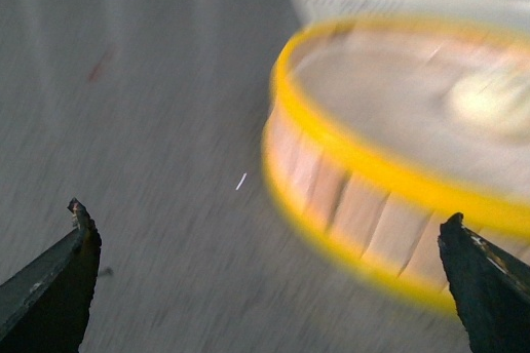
Prompt: What's the straight-line gap from fingertip to the bun near (501,100) (m)? Roughly is fine.
Response: Looks like 0.25 m.

Prompt: What's the straight-line gap from fingertip to the basket near (383,194) (m)? Roughly is fine.
Response: Looks like 0.09 m.

